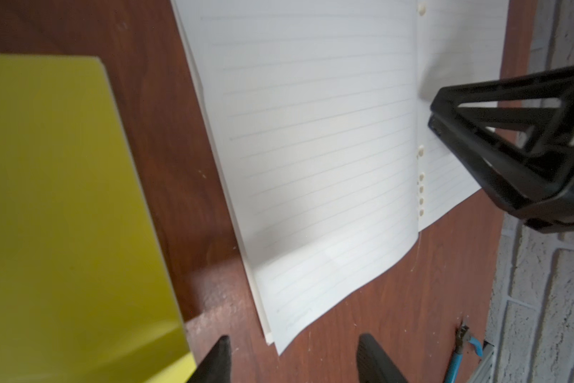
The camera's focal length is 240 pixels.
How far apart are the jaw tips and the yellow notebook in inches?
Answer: approximately 3.0 in
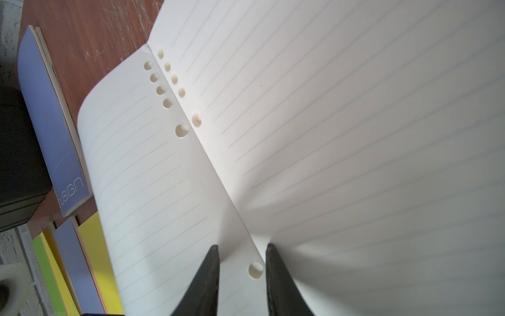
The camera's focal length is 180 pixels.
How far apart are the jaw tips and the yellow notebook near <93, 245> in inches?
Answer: approximately 9.9 in
